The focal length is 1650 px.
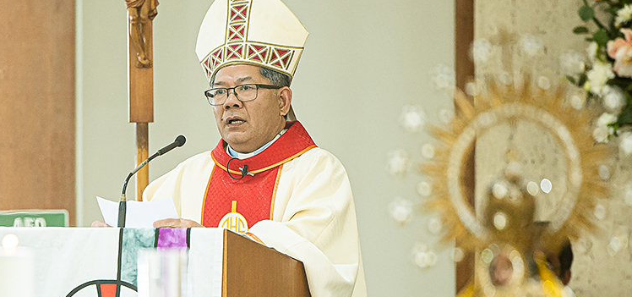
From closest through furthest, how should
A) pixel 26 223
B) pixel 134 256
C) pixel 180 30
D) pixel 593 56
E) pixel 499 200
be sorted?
1. pixel 499 200
2. pixel 134 256
3. pixel 26 223
4. pixel 593 56
5. pixel 180 30

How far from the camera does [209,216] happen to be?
5190 mm

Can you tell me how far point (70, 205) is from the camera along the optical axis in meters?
7.89

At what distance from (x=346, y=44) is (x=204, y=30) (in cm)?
262

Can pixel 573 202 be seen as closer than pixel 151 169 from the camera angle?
Yes

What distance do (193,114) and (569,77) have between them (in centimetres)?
235

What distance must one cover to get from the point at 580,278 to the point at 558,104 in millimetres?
5259

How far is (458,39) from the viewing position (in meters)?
7.88

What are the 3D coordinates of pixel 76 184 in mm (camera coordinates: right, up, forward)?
(-1163, -172, 7985)

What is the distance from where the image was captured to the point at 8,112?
7757 mm

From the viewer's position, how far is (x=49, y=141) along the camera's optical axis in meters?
7.84

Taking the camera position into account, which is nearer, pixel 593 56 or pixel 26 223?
pixel 26 223

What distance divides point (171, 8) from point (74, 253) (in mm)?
4660

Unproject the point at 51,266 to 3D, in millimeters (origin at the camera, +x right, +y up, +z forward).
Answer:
(-601, -269, 3743)

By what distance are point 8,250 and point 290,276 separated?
227 centimetres

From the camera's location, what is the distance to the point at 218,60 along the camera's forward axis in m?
5.21

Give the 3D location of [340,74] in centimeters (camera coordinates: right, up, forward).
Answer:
(12, 36, 803)

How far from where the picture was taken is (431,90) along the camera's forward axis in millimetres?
7936

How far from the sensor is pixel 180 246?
139 inches

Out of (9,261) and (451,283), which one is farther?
(451,283)

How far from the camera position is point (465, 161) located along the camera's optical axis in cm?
261

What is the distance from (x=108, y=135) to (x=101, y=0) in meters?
0.69

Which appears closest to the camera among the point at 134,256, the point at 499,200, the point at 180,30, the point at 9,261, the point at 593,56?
the point at 9,261
